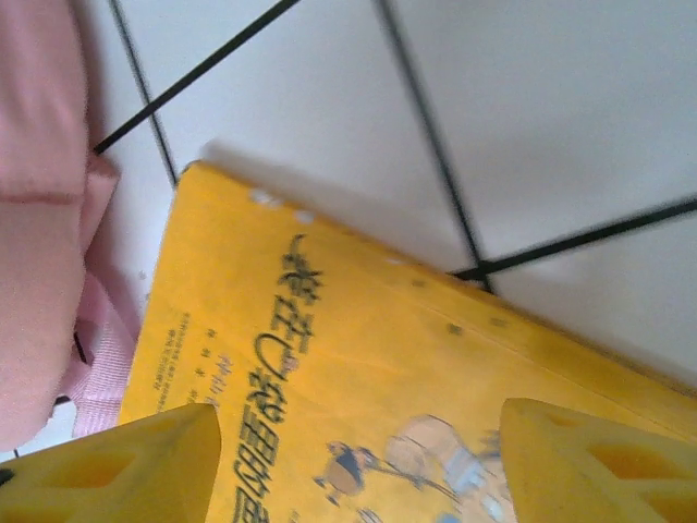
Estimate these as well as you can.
Of the point at (71, 53) and the point at (439, 204), the one with the larger depth is the point at (71, 53).
Of the book cover at (326, 360) and the point at (206, 351), the one in front from the camera's view is the book cover at (326, 360).
Between the point at (431, 391) and the point at (44, 348), the greater distance from the camera belongs to the point at (44, 348).
The distance from the point at (206, 351) to the book cover at (326, 360) is 4.9 cm.
From the lens, the point at (663, 228) is about 10.1 cm away.
